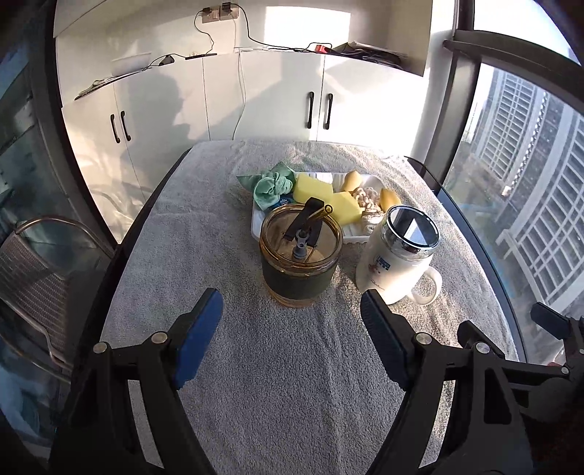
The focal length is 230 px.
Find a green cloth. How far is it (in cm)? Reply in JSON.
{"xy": [276, 182], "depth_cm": 35.7}
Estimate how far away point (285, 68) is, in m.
0.558
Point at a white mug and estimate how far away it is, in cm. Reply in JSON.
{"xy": [396, 256], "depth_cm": 23.1}
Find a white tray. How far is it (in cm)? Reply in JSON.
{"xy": [374, 182], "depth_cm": 47.5}
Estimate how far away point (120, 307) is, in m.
0.257
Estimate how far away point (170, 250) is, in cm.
34.2
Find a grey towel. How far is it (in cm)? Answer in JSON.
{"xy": [291, 391], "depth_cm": 20.9}
